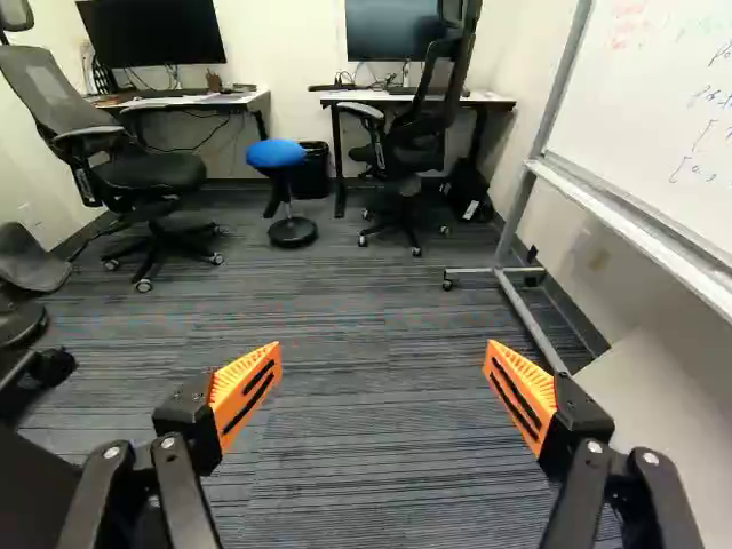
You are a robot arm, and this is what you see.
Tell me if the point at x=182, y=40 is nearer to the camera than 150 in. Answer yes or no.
Yes
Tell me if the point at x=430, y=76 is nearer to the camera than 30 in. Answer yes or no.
No
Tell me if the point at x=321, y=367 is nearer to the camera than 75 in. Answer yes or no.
Yes
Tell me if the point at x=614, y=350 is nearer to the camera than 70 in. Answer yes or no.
Yes
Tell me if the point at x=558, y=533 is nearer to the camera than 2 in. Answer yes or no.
No
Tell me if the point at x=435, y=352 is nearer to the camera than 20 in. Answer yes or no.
No
